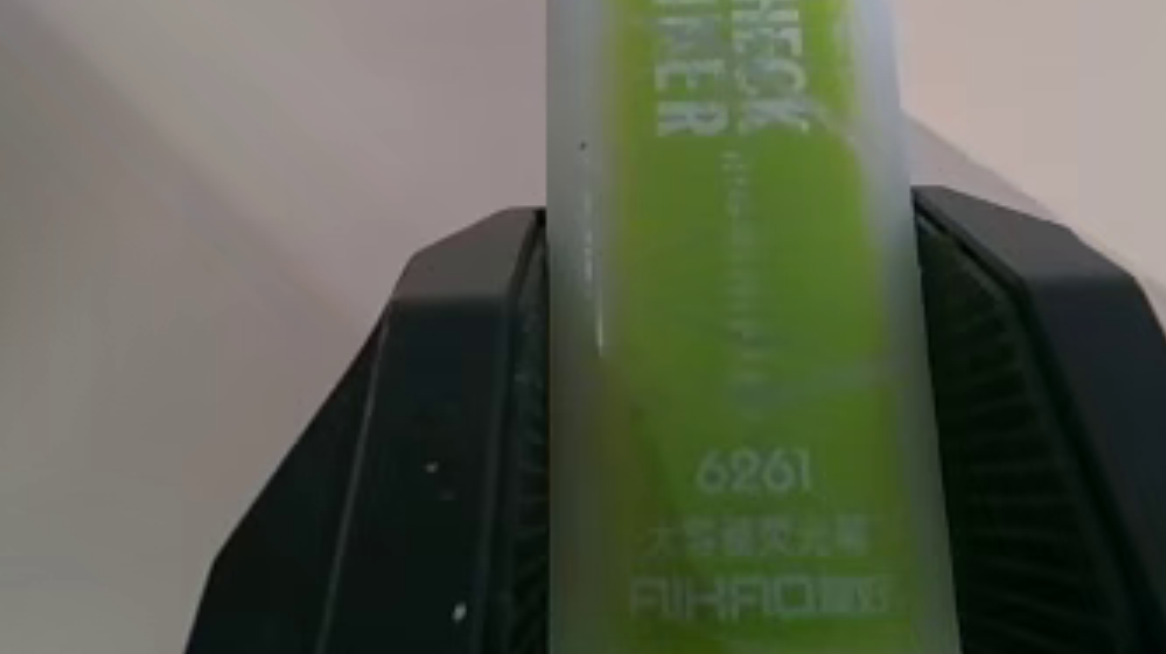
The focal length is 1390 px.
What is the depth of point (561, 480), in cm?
8.1
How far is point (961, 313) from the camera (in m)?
0.078
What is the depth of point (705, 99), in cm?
8.9
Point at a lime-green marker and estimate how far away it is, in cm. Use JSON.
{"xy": [737, 204], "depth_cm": 8.6}
